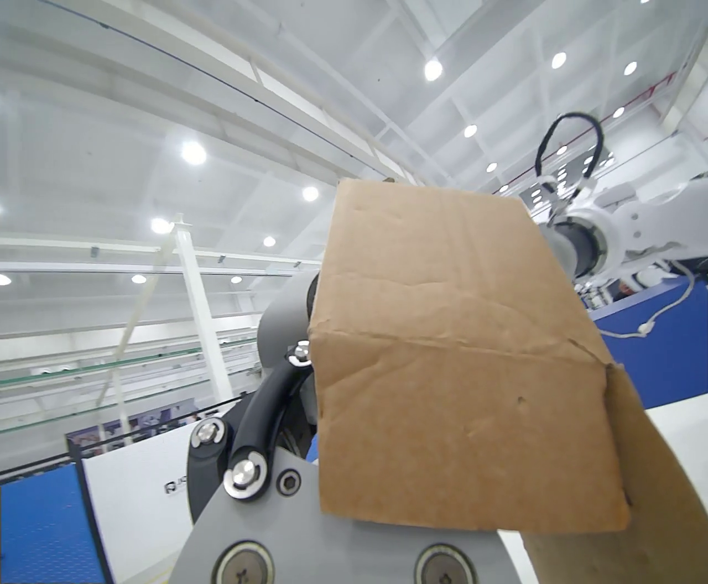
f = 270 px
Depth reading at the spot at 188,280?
10.8 ft.

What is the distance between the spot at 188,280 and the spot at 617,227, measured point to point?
12.4 ft.

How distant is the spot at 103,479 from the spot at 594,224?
9.9 ft.

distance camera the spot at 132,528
6.0 ft.

